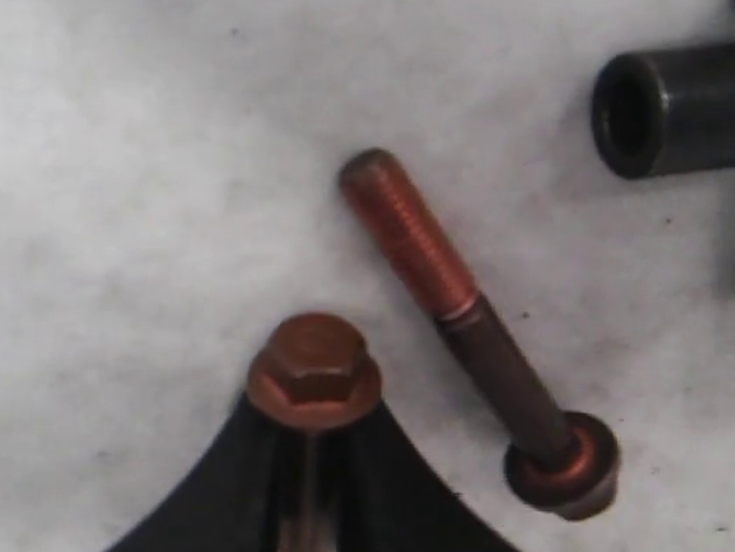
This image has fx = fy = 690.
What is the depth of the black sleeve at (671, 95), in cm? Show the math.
Actual size ~ 1.7 cm
Opposite edges: (666, 50), (680, 172)
Size in the image = sqrt((680 - 666)**2 + (172 - 50)**2) = 123 px
Depth = focal length * actual size / size in the image = 690 * 1.7 / 123 = 9.5 cm
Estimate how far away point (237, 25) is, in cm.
9.6
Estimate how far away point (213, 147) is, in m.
0.103
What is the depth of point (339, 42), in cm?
9.9
